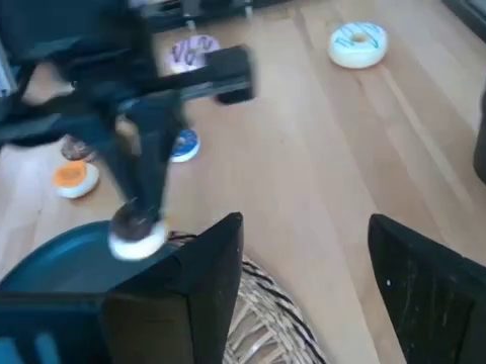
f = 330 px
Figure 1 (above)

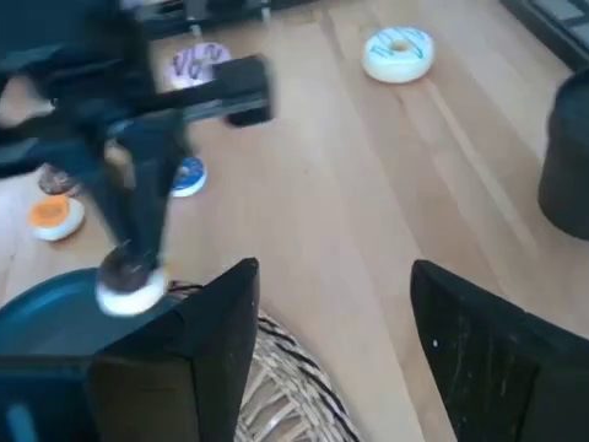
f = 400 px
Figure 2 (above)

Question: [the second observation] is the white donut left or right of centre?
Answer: Right.

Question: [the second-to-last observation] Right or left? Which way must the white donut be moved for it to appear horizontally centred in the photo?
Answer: Left.

